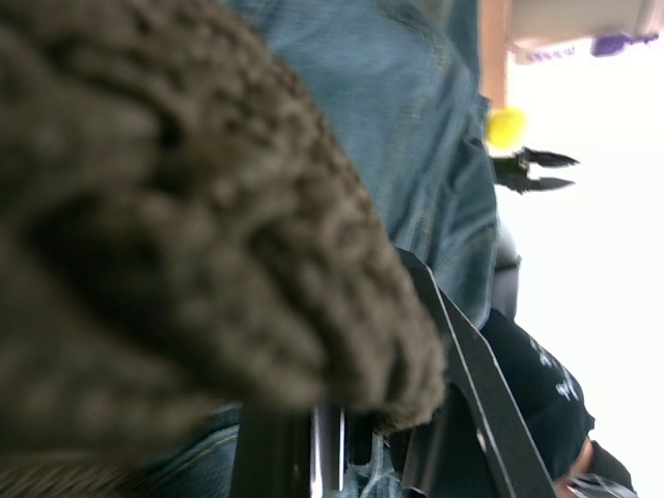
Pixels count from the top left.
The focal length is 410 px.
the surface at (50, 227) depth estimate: 2 inches
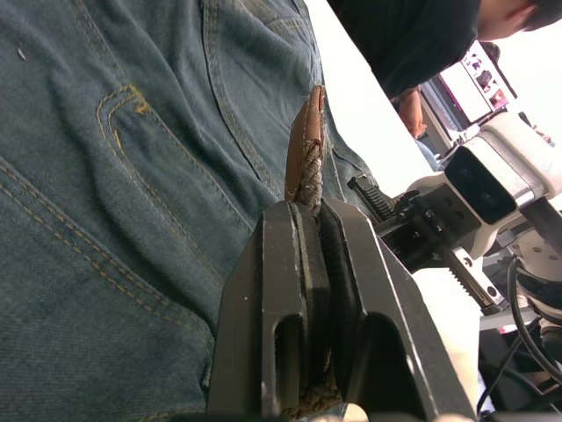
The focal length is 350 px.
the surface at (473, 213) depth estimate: 8 inches
